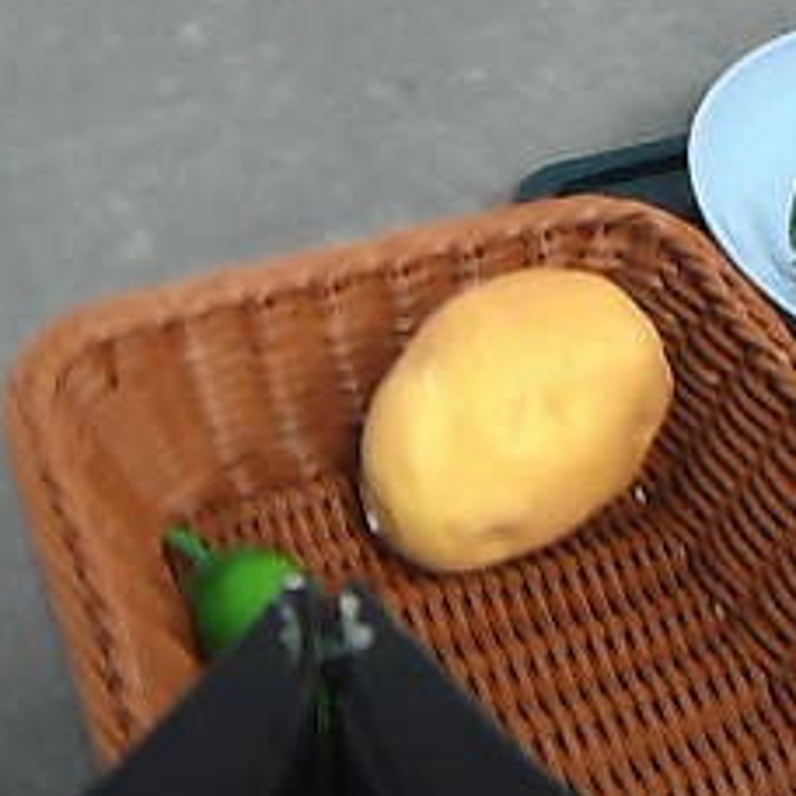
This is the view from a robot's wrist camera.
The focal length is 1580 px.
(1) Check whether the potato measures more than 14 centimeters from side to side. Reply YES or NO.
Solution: NO
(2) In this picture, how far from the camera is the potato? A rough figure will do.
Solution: Roughly 38 centimeters.
